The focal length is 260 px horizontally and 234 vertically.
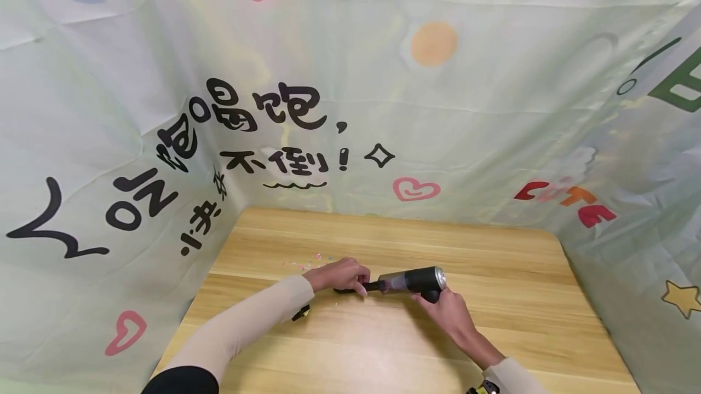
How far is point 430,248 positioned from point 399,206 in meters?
0.164

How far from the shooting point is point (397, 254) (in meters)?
0.754

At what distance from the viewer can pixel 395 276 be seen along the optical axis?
0.600m

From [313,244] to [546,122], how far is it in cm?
64.5

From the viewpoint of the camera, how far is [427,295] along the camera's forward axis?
0.556 m

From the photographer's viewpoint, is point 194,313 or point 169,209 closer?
point 169,209

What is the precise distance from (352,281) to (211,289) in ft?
1.301

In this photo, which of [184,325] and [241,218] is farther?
[241,218]

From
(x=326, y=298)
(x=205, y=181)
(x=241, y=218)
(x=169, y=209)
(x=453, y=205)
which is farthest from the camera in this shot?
(x=241, y=218)

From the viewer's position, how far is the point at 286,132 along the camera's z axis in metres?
0.589

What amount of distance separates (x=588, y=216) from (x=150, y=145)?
98.5 centimetres

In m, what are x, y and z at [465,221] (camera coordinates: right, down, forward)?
(0.375, 0.084, 0.809)

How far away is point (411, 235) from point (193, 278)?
61.6cm

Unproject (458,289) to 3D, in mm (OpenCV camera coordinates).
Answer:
(300, 274, 687)

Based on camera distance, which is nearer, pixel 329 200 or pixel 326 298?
pixel 326 298

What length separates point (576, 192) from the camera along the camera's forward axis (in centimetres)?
64.5

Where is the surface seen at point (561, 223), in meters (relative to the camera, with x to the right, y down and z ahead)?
(0.623, 0.085, 0.741)

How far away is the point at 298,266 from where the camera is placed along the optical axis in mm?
730

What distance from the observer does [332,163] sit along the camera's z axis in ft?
2.119

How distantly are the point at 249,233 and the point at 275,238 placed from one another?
0.087 meters

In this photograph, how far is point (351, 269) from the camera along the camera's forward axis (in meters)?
0.589

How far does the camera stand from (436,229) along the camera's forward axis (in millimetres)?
809

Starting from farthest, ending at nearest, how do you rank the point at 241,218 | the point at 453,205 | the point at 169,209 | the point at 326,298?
the point at 241,218
the point at 453,205
the point at 326,298
the point at 169,209
